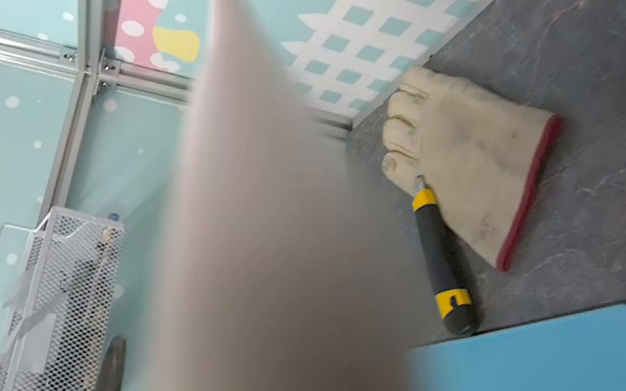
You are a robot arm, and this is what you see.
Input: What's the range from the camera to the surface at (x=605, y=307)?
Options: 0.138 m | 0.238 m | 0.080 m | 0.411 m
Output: 0.411 m
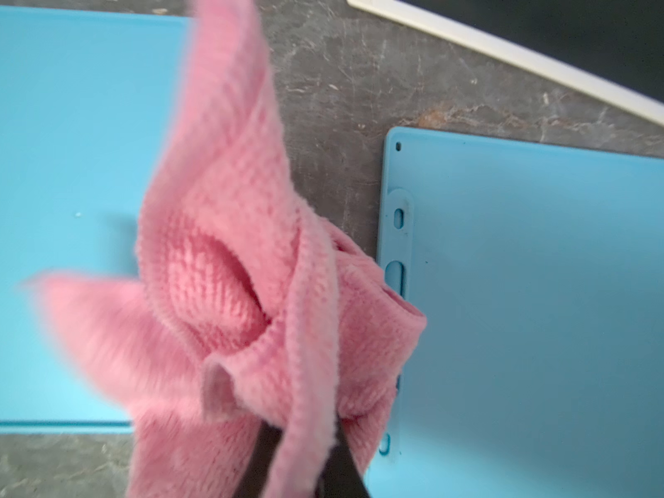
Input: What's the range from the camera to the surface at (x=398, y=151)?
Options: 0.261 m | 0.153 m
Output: 0.153 m
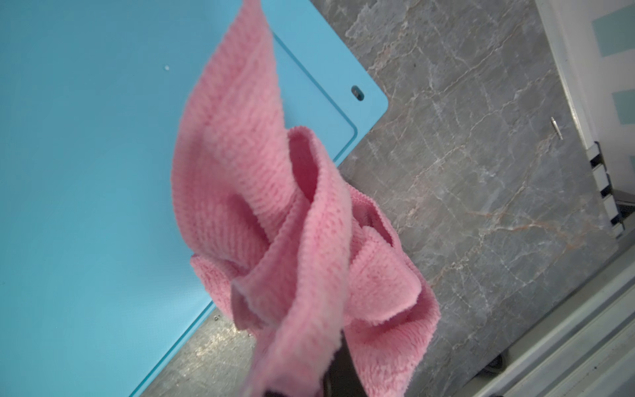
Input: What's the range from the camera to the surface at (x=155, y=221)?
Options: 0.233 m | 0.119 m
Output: 0.119 m
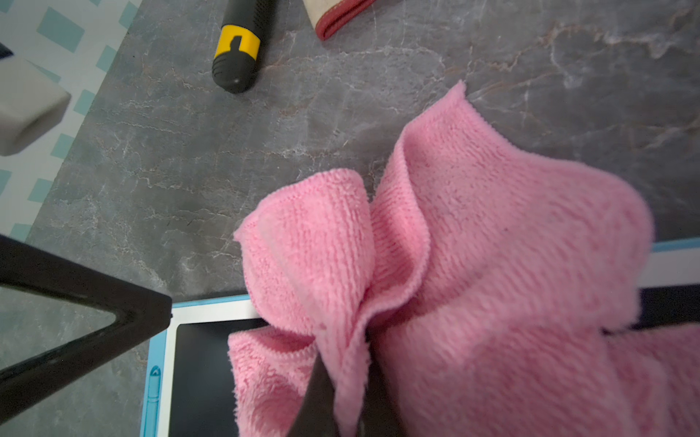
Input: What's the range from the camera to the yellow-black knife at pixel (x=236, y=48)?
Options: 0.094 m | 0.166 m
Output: 0.166 m
